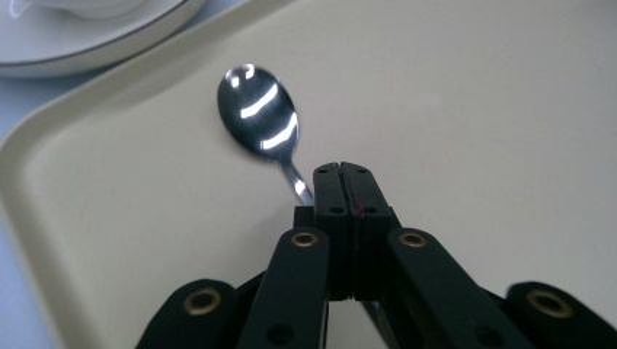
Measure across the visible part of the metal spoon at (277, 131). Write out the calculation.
True span ≈ 2.9 cm
Opposite edges: (250, 150), (298, 119)
Span in the image = √((298 - 250)² + (150 - 119)²) = 57 px
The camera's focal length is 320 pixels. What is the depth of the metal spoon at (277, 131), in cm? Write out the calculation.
Distance from the camera = focal length × true span / span in the image = 320 × 2.9 / 57 = 16.3 cm
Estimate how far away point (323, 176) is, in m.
0.104
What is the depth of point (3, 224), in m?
0.143
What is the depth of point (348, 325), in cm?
11.7
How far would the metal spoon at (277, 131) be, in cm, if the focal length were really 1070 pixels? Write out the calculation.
Distance from the camera = focal length × true span / span in the image = 1070 × 2.9 / 57 = 54.4 cm
